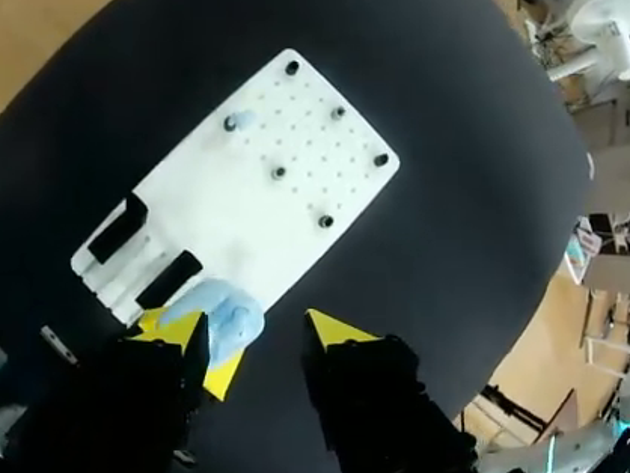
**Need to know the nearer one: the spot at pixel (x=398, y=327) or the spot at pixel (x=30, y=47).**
The spot at pixel (x=398, y=327).

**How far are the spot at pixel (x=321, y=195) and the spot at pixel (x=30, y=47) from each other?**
139.8 cm.

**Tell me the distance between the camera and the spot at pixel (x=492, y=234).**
35.9 cm.

